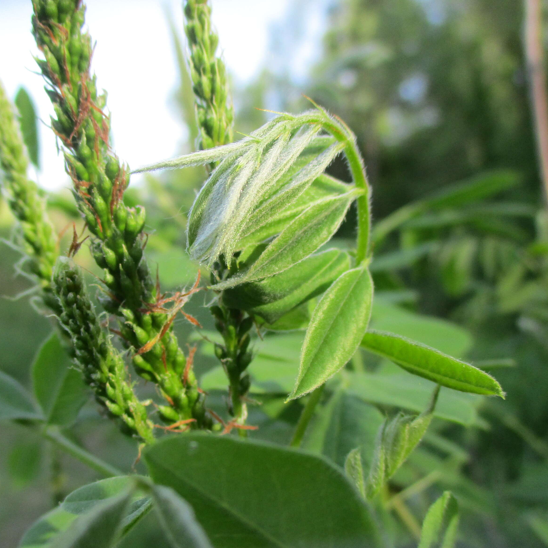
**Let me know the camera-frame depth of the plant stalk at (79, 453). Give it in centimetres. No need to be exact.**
12

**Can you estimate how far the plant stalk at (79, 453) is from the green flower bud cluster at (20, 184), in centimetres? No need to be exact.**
5

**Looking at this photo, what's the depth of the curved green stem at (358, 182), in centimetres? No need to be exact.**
9

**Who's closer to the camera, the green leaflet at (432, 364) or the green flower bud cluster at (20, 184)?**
green leaflet

